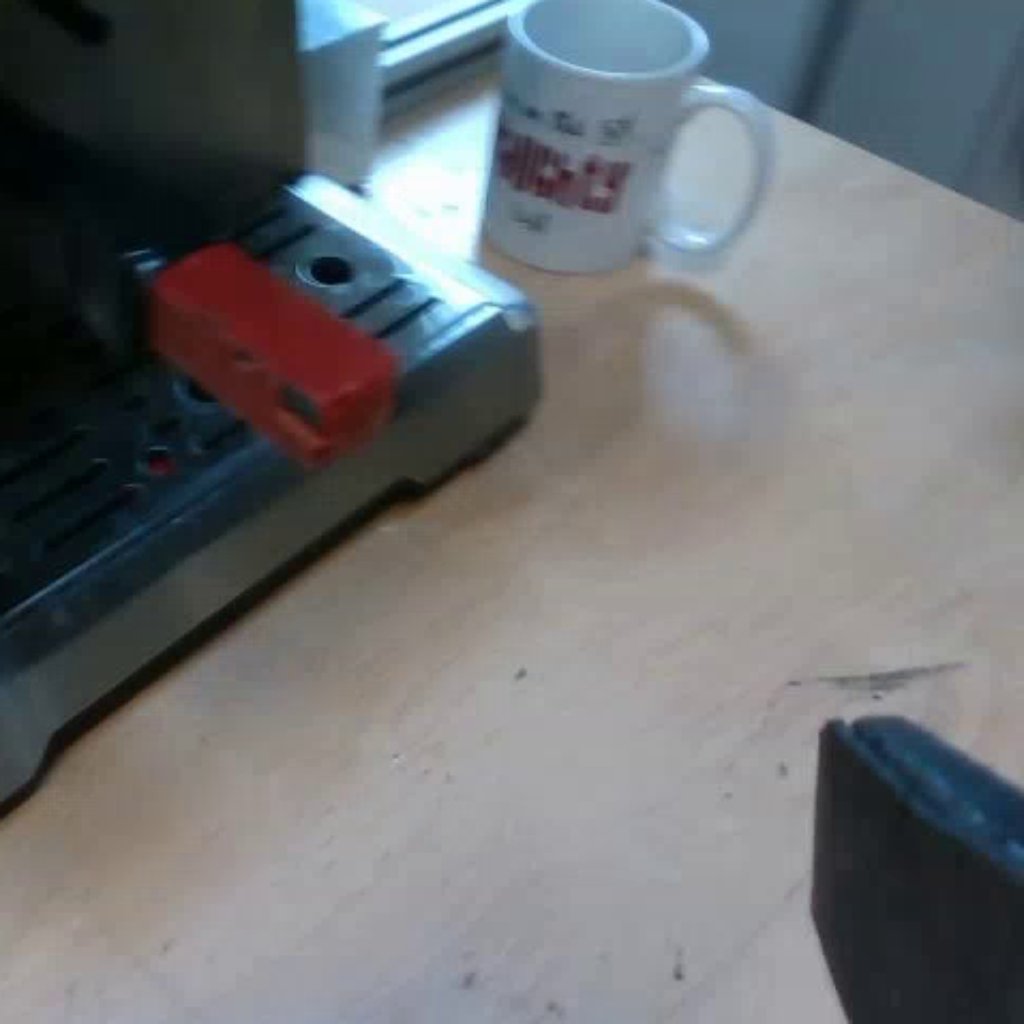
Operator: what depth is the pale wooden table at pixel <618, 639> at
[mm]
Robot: ~435 mm.
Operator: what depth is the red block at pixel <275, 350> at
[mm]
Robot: ~223 mm.
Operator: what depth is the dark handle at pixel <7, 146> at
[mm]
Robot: ~254 mm.
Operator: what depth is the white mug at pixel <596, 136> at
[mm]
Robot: ~530 mm.
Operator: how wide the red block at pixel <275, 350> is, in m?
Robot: ~0.024 m.
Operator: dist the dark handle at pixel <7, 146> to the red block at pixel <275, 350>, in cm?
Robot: ~7.6 cm.
